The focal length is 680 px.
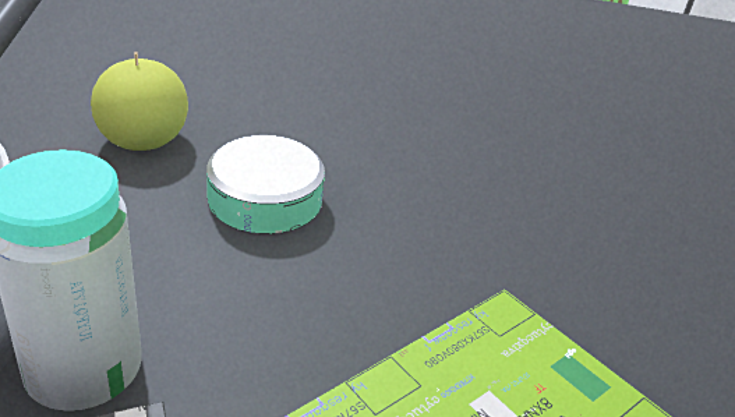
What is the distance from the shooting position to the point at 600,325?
1.468 feet

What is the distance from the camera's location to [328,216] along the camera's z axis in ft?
1.65

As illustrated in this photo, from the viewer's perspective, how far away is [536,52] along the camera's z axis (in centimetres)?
78.8

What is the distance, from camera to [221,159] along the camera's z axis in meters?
0.48

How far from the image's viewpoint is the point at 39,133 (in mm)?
547

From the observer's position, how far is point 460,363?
1.100ft

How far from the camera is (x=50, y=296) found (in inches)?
11.55

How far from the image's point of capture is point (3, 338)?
1.164 ft
